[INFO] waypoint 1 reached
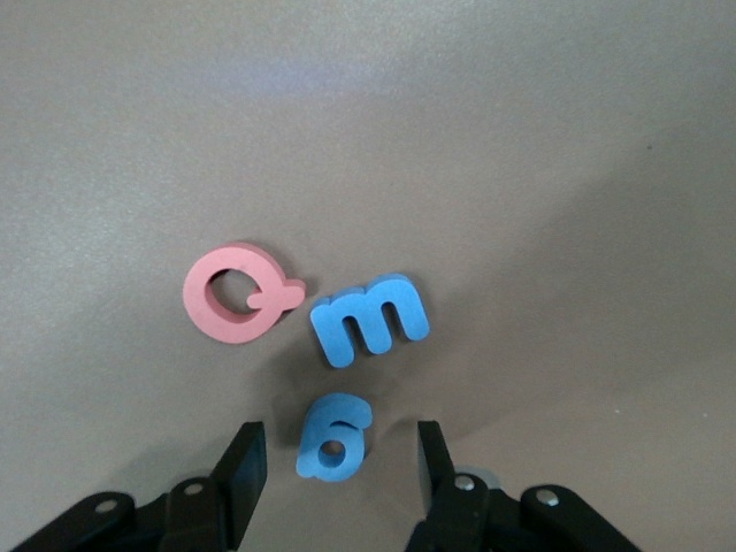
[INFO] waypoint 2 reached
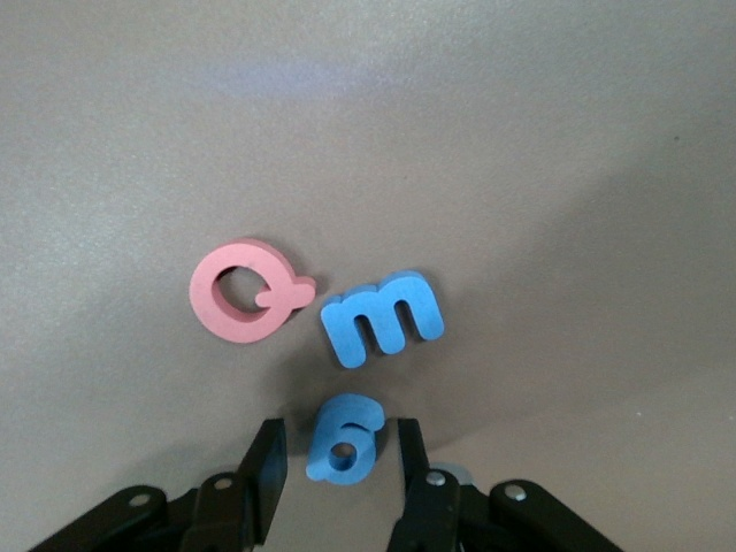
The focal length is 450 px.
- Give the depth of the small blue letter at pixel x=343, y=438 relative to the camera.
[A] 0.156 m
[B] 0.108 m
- A
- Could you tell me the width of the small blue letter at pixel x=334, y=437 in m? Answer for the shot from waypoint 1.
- 0.023 m
